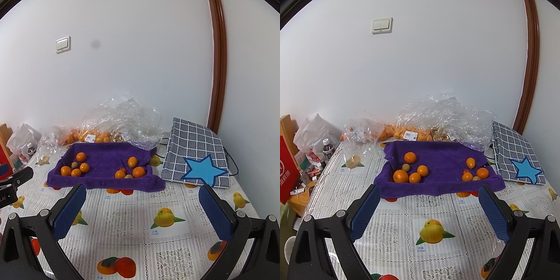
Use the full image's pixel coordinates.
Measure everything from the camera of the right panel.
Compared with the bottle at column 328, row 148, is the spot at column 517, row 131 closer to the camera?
No.
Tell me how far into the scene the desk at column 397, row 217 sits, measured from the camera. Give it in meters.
Approx. 0.270 m.
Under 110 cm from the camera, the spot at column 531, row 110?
Yes.
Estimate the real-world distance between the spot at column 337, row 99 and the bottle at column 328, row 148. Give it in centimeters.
Approx. 25.8 cm.
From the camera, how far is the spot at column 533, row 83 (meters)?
Approx. 0.497 m.
